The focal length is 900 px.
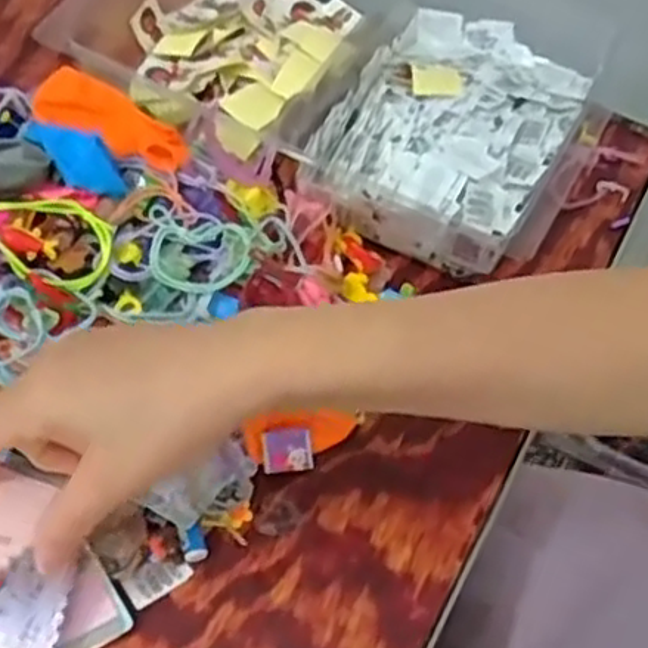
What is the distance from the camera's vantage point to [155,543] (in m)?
0.440

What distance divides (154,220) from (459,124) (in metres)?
0.200

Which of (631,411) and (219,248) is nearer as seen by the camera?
(631,411)

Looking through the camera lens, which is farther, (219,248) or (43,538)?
(219,248)

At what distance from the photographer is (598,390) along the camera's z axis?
1.219ft

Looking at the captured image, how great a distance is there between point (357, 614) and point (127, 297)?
200 mm

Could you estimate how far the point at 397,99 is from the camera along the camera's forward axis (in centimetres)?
59.0

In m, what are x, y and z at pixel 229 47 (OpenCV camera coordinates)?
(-0.063, -0.181, 0.626)

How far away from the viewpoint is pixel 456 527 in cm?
45.8

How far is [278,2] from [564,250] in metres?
0.268

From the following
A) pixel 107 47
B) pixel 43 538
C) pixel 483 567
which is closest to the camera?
pixel 43 538

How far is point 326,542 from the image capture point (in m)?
0.454

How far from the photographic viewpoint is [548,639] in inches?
19.44

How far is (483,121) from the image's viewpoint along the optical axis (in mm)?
574

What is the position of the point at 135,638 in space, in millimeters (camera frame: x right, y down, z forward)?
(-90, 150, 416)

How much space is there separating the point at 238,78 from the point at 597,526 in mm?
368

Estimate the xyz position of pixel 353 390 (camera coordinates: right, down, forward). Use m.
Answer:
(0.012, 0.028, 0.368)

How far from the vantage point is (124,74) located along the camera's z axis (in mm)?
542

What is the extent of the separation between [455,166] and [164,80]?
207mm

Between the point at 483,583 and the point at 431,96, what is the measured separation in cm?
30.3

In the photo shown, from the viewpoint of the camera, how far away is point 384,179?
0.552 metres

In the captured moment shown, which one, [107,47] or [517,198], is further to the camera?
[107,47]

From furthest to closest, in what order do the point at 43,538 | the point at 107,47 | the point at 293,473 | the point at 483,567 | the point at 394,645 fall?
the point at 107,47 > the point at 483,567 > the point at 293,473 > the point at 394,645 > the point at 43,538
